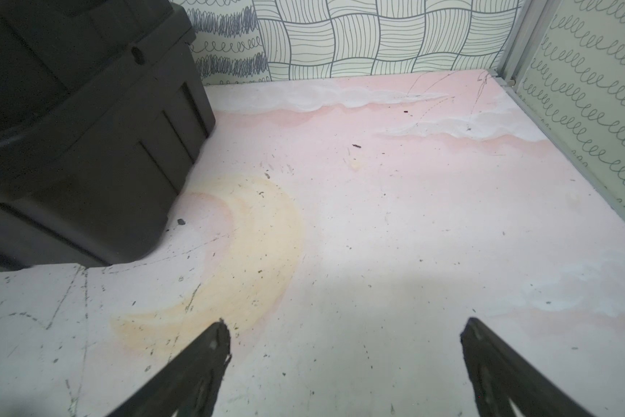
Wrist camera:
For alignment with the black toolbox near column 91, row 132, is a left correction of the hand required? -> Yes
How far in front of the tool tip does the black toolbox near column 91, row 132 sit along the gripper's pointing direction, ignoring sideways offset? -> Estimated 7.3 centimetres.
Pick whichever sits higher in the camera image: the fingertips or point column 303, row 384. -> In the camera image, the fingertips appear higher than point column 303, row 384.
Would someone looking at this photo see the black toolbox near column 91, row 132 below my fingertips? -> No.
